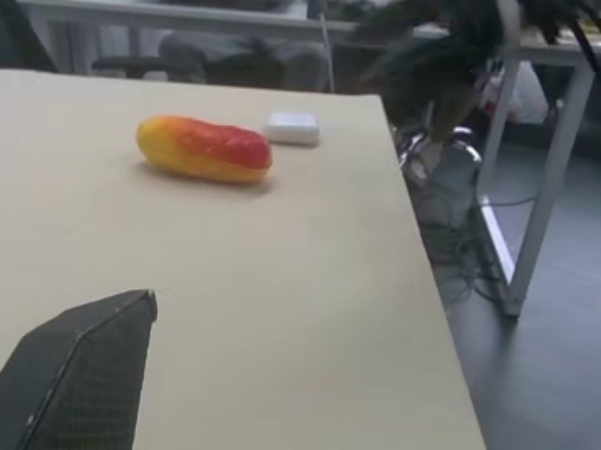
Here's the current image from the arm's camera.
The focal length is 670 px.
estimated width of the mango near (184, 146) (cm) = 4.6
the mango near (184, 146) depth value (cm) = 53.2
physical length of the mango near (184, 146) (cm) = 11.3
